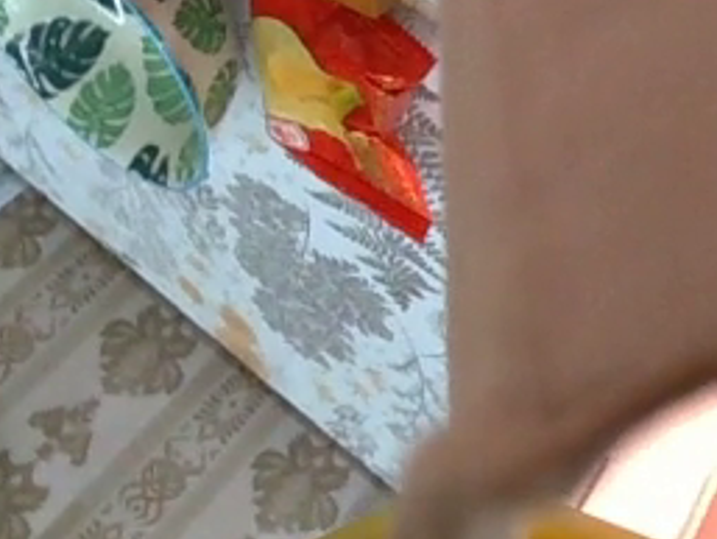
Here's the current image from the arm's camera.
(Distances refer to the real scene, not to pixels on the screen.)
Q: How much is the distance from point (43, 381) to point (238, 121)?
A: 37.1 cm
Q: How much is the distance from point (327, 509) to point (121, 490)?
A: 13.6 cm
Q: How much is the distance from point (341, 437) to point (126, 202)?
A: 19.1 cm
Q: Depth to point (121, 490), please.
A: 75.1 cm
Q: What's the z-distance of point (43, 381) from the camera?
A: 77.4 cm
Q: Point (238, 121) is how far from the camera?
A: 47.0 cm
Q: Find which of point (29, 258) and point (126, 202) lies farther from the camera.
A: point (29, 258)
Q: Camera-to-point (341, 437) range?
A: 68.4 cm
